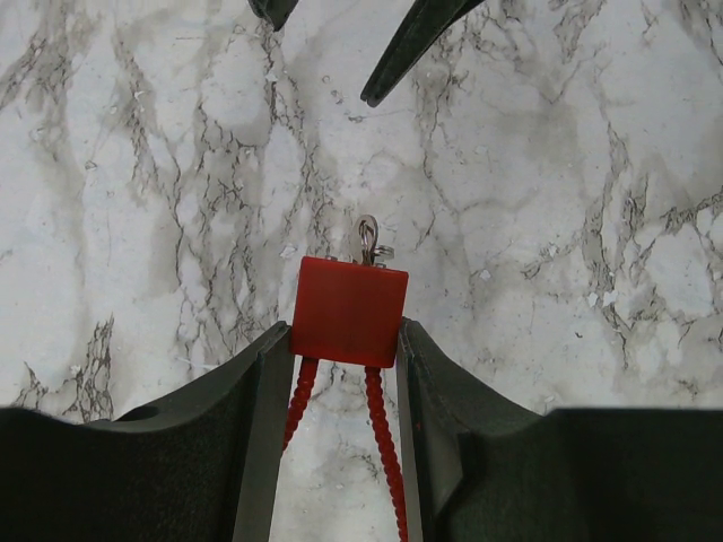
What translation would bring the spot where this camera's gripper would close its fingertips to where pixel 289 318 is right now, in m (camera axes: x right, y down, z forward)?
(-0.039, 0.007, 0.122)

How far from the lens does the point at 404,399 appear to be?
10.9 cm

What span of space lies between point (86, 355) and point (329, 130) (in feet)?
0.680

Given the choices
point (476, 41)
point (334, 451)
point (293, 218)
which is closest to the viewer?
point (334, 451)

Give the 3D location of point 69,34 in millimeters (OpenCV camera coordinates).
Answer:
(-207, -169, 306)

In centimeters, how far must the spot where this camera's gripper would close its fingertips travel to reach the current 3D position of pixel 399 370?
3.1

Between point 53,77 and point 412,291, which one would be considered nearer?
point 412,291

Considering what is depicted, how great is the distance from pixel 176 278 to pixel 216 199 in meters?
0.056

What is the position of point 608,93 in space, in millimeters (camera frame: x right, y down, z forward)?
(163, -123, 294)

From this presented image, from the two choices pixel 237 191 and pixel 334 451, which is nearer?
pixel 334 451

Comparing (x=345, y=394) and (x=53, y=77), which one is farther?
(x=53, y=77)

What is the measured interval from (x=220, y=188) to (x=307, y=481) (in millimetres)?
188

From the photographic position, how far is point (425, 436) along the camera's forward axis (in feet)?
0.252

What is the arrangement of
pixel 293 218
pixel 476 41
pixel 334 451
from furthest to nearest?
pixel 476 41 > pixel 293 218 > pixel 334 451

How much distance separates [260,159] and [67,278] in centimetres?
14.3

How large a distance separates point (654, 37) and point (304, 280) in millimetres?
319

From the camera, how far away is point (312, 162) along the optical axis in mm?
288

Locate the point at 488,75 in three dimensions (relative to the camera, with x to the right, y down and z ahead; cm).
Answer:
(8.3, -13.6, 29.7)

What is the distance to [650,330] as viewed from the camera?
26.8 cm

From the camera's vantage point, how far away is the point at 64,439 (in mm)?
39

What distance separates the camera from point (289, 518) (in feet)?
0.827

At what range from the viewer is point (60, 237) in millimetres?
281

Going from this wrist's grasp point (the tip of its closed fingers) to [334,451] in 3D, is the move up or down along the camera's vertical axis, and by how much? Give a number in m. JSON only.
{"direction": "down", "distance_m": 0.083}

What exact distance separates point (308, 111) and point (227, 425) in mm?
258

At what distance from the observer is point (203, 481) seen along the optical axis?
63 millimetres

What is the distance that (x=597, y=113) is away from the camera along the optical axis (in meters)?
0.292

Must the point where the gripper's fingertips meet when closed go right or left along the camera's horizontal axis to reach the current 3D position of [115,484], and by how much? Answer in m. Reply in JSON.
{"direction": "left", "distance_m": 0.019}
